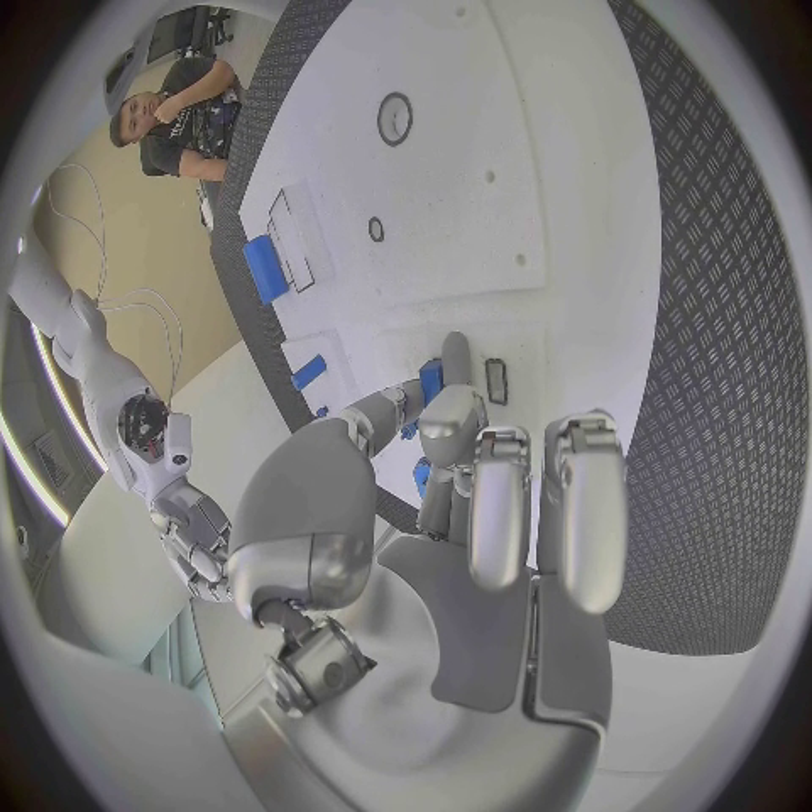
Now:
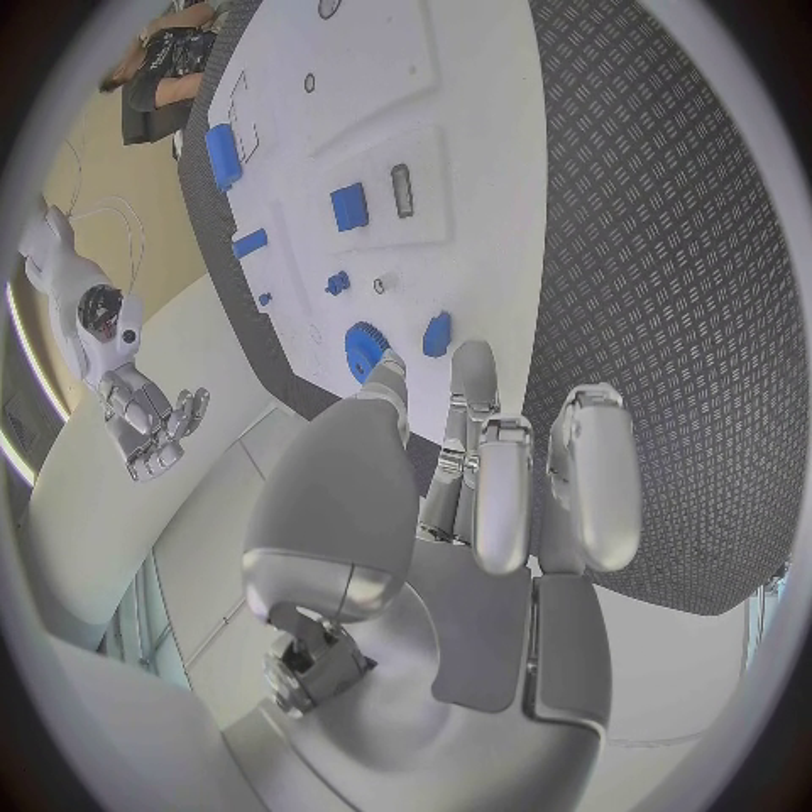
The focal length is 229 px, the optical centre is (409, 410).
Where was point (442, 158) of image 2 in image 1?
[543, 361]
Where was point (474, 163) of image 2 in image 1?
[575, 370]
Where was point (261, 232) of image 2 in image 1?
[318, 359]
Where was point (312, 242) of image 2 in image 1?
[381, 385]
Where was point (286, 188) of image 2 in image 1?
[347, 327]
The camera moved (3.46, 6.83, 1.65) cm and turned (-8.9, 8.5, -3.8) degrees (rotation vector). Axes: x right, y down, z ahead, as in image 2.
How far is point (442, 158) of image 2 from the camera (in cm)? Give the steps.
In image 1: (543, 361)
Lens distortion: too large to triangulate
Estimated depth ~ 8.6 cm
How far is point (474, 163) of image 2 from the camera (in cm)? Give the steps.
In image 1: (575, 370)
Lens distortion: too large to triangulate
Estimated depth ~ 8.2 cm
